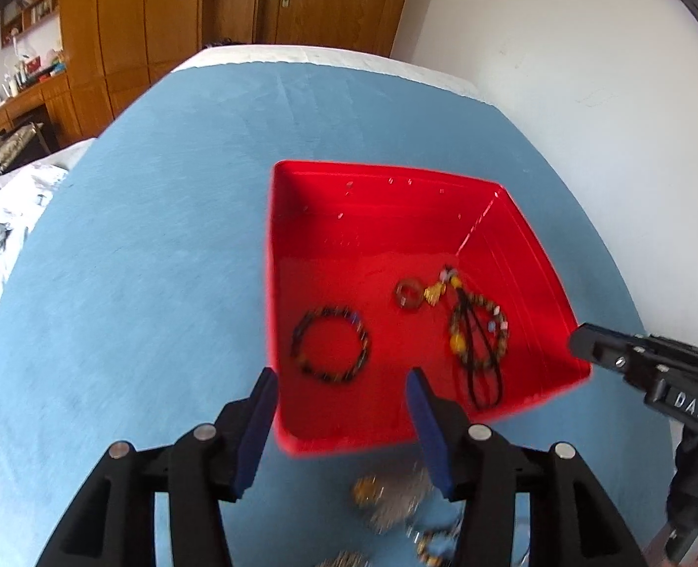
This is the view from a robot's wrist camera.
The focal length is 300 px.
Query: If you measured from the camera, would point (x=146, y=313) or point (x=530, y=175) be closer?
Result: Point (x=146, y=313)
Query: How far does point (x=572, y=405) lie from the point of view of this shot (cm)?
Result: 22.6 centimetres
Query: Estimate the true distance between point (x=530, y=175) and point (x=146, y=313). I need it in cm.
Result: 63.6 centimetres
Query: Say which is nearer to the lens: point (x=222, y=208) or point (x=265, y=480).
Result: Point (x=265, y=480)
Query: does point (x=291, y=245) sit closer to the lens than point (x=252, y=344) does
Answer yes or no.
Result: No
